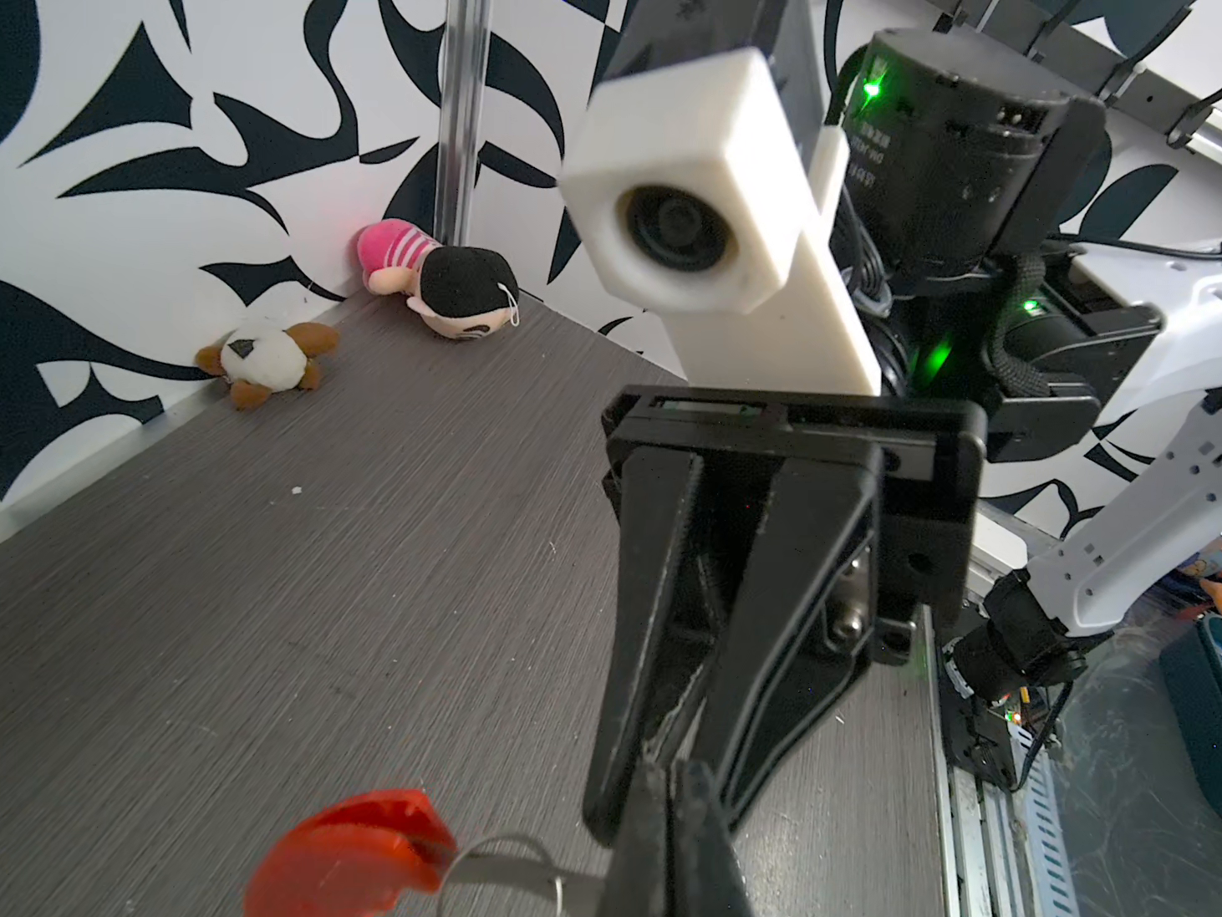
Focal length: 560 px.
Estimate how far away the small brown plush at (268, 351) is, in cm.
50.6
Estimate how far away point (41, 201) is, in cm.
34.9
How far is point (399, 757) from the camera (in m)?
0.368
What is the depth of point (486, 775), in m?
0.379
